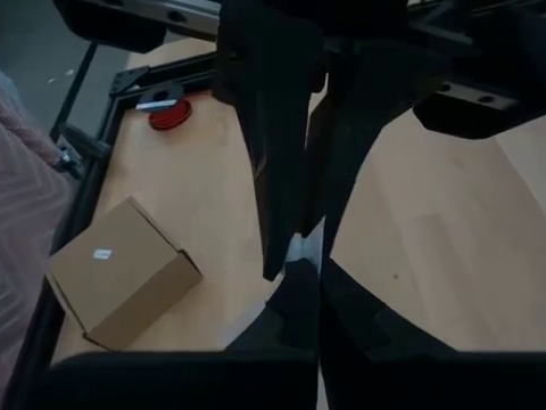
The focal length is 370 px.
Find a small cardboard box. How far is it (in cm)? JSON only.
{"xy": [123, 273], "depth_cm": 31.9}
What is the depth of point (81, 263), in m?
0.334
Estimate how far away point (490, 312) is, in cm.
28.8
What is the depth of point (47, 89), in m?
2.160
